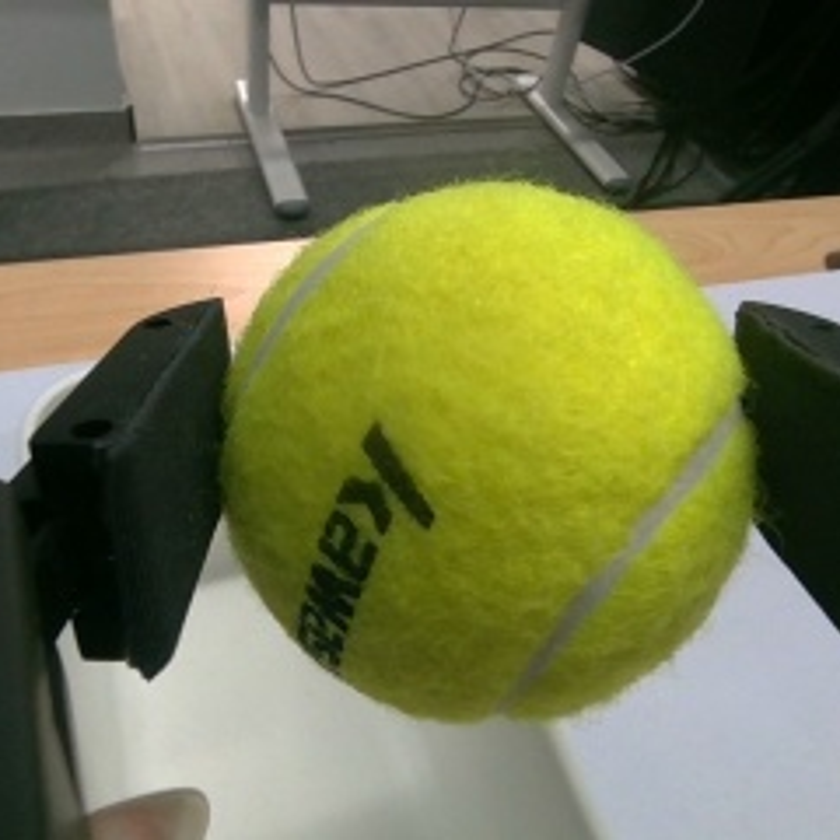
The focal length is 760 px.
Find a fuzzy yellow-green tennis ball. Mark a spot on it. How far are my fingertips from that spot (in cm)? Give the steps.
Where the fingertips would meet: pixel (463, 387), depth ~ 10.8 cm
Fuzzy yellow-green tennis ball: pixel (488, 446), depth ~ 6.2 cm
Ahead = object depth - fingertip depth = 6.2 - 10.8 = -4.6 cm
Right of the fingertips ~ 0.0 cm
Down from the fingertips ~ 0.7 cm
Distance = sqrt(ahead**2 + right**2 + down**2) = sqrt((-4.6)**2 + 0.0**2 + 0.7**2) = 4.7 cm
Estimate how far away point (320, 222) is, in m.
1.600
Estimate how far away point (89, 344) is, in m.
0.365
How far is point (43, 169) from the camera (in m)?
1.571
